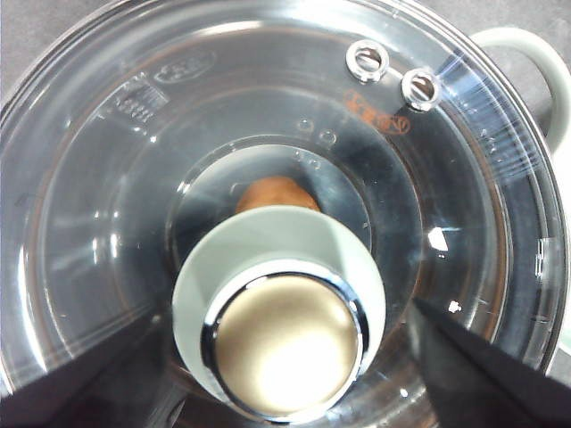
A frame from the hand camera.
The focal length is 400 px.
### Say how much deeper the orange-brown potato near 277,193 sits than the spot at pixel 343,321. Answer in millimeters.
108 mm

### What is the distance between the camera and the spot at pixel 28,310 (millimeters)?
172 mm

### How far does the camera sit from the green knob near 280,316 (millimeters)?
109 mm

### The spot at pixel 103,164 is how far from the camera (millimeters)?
199 mm

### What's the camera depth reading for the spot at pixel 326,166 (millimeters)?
262 mm

